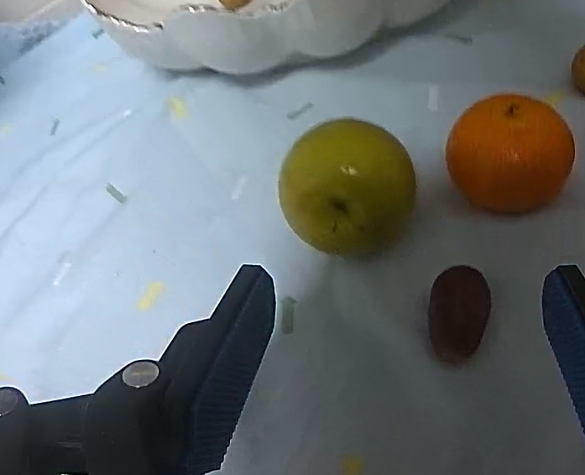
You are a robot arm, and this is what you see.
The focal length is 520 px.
Input: From the camera's viewpoint, is the dark red fruit @ (x=457, y=324) closer in than the point at (x=28, y=357)?
Output: yes
Input: how far between the scalloped bowl @ (x=329, y=23) and the point at (x=174, y=460)
Measure in cm.
Output: 18.8 centimeters
Input: From the camera, how far is the scalloped bowl @ (x=329, y=23) (cm)?
Output: 20.9 centimeters
Input: Depth estimate for the point at (x=174, y=460), please. Measure in cm.
Output: 7.4 centimeters
Input: How far away does the point at (x=191, y=253) sit from the point where this was shot (cm)?
Output: 21.1 centimeters
